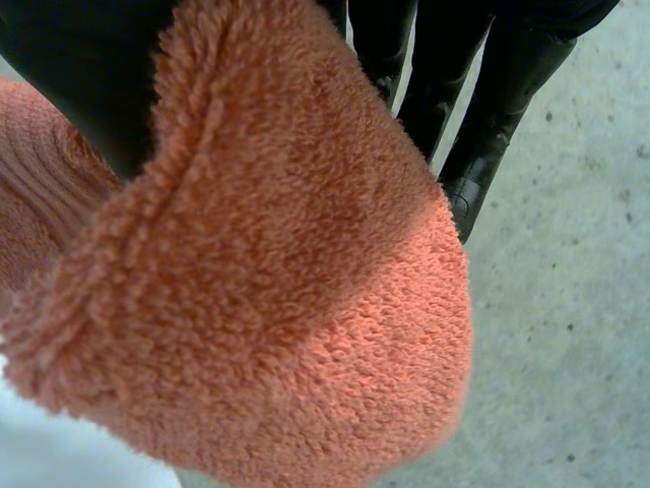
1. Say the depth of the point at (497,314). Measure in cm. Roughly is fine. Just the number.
45
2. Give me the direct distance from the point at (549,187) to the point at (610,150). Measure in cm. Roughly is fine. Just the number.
8
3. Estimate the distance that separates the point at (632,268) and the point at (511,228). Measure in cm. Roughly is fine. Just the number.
13
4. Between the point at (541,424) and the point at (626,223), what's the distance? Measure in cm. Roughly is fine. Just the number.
24
